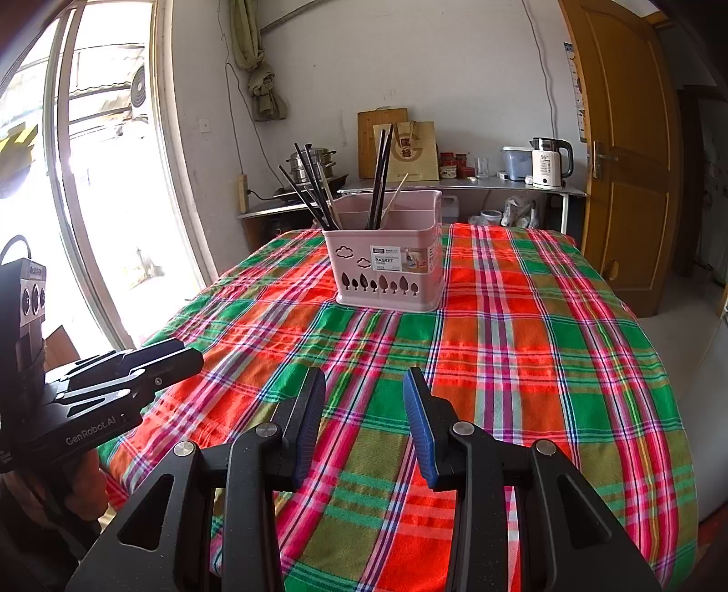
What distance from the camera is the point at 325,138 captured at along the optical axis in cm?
156.7

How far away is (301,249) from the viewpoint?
64.3 centimetres

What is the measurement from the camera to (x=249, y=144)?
1.426 meters

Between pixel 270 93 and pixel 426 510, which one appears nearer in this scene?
pixel 426 510

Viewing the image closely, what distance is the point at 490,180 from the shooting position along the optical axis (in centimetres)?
121.1

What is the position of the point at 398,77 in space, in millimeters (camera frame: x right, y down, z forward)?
(218, -1350, 1238)

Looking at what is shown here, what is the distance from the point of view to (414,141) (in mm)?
1215

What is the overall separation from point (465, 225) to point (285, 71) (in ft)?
5.654

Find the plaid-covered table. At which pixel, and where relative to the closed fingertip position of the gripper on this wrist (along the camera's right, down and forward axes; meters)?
(523, 364), offset (0.163, 0.024, 0.116)

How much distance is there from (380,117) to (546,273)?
57.82 inches

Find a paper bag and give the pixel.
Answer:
(412, 153)

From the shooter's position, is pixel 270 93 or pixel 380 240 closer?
pixel 380 240

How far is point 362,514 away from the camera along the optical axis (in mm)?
155

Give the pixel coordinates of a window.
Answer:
(91, 182)

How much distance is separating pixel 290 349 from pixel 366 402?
0.422 feet

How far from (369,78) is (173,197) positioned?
132.3 centimetres

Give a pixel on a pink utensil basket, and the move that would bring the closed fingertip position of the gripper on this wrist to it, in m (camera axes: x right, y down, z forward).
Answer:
(391, 269), offset (0.037, -0.081, 0.215)

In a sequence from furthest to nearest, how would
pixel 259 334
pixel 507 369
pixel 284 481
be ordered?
pixel 259 334
pixel 507 369
pixel 284 481

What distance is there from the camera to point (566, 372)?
221 millimetres

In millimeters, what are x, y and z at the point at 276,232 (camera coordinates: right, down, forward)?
(-514, -443, 1609)

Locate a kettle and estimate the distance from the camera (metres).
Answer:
(548, 164), 0.904 metres

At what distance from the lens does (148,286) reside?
9.069ft
